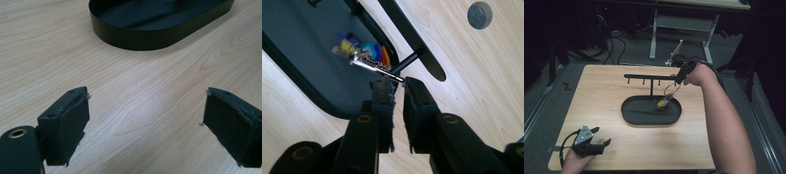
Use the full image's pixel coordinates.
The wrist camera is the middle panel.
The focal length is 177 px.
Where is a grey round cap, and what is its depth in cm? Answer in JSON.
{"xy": [479, 14], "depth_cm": 32.9}
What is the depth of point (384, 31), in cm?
30.7
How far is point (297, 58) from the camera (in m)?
0.295
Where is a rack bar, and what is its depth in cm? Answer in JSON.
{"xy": [406, 25], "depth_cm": 11.7}
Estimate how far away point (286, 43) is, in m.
0.290
